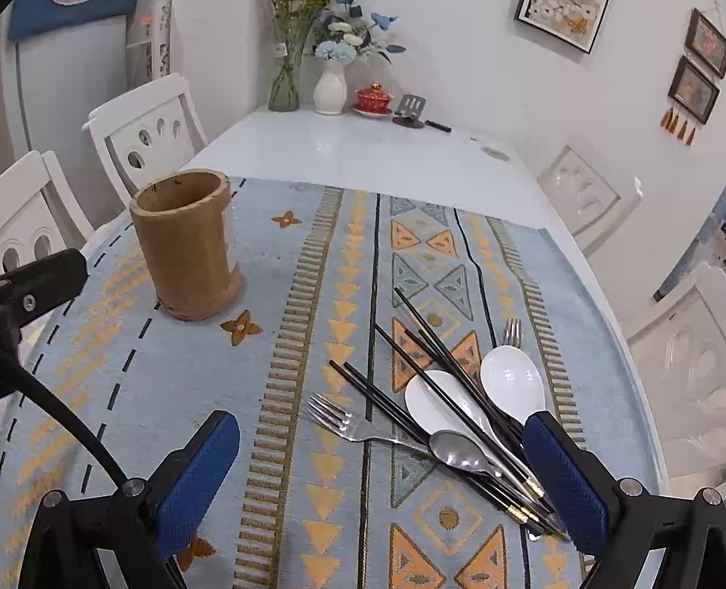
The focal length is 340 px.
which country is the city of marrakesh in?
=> marrakesh is in morocco.
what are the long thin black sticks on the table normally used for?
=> picking up food
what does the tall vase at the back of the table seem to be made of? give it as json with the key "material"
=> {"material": "glass"}
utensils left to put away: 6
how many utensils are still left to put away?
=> 6 utensils
Which is nearest the camera out of the patterned blue cloth located at (292, 423) and pixel (348, 345)?
=> The patterned blue cloth located at (292, 423).
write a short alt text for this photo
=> a robot gripper over a dining table with a pile of cutlery and a brown cylindrical container on a patterned cloth.
Which one is closer to the lens, pixel (285, 233) or the brown bamboo holder located at (185, 244), in this image?
=> The brown bamboo holder located at (185, 244).
The steel fork located at (341, 423) — depth?
=> Approx. 25.9cm.
